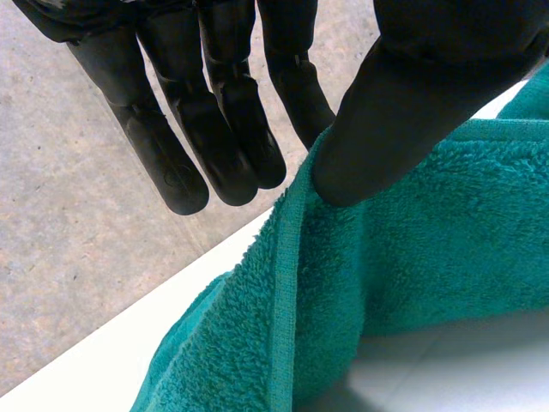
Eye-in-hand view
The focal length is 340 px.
camera depth of the spot at pixel (162, 290): 0.630 meters
3D distance between the spot at pixel (116, 215) and the spot at pixel (75, 250): 0.091 meters
more remote of the spot at pixel (39, 147) and the spot at pixel (270, 121): the spot at pixel (270, 121)
